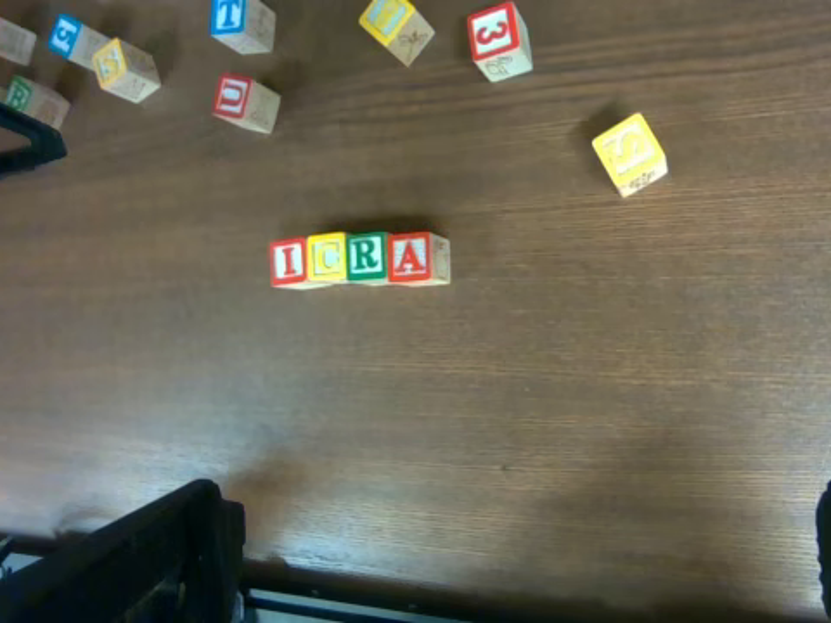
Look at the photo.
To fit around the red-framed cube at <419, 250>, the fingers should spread 4 cm.
